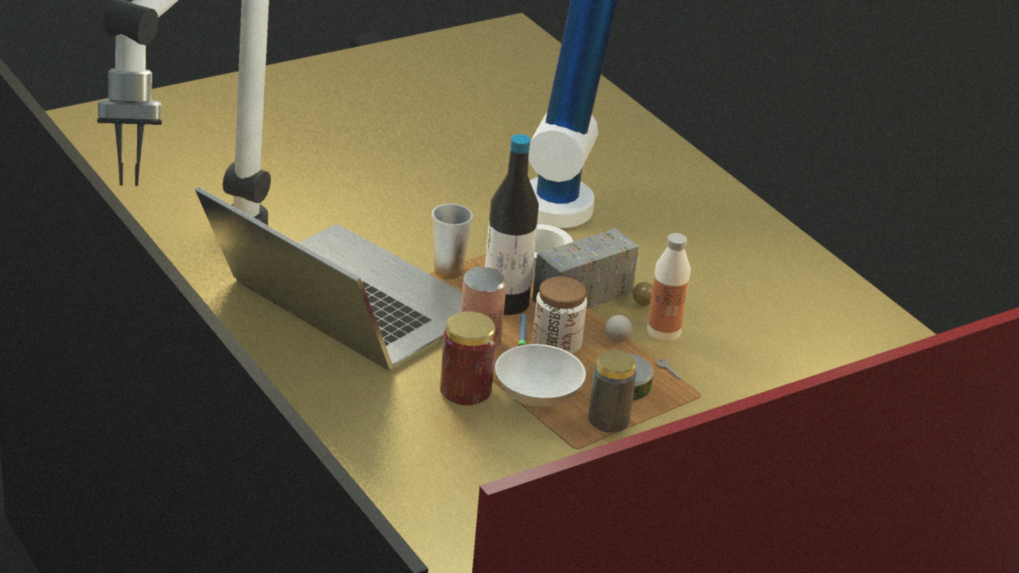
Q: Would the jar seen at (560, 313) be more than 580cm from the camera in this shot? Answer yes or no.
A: No
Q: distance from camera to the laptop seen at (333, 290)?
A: The laptop seen at (333, 290) appears at a camera distance of 307cm.
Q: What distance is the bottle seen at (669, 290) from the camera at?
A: The camera's distance to the bottle seen at (669, 290) comes out to 323cm.
